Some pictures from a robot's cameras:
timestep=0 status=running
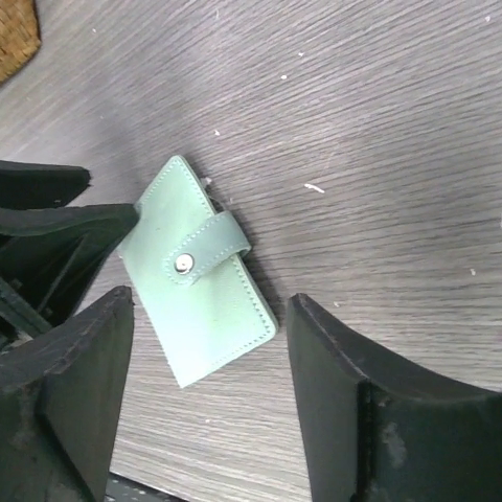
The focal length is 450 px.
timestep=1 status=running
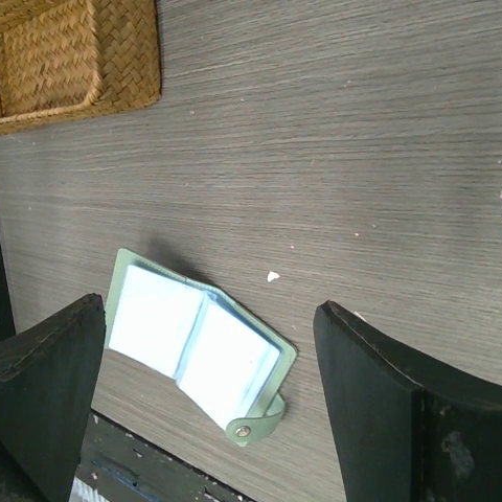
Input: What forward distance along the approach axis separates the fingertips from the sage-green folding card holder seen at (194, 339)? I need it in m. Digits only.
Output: 0.094
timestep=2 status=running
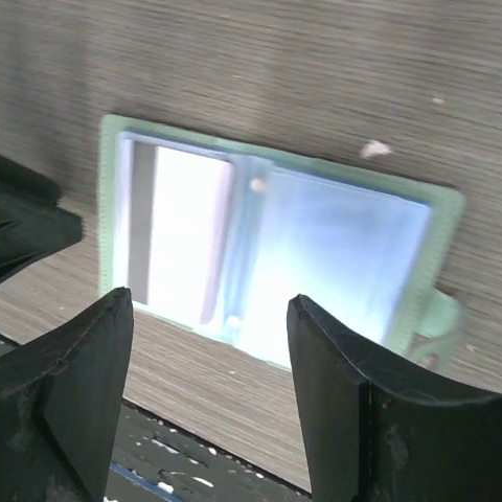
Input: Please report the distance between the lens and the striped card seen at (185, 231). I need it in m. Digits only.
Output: 0.215
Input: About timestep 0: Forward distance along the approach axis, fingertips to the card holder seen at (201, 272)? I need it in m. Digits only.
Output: 0.045
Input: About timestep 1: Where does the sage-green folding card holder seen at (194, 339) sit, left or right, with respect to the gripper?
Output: left
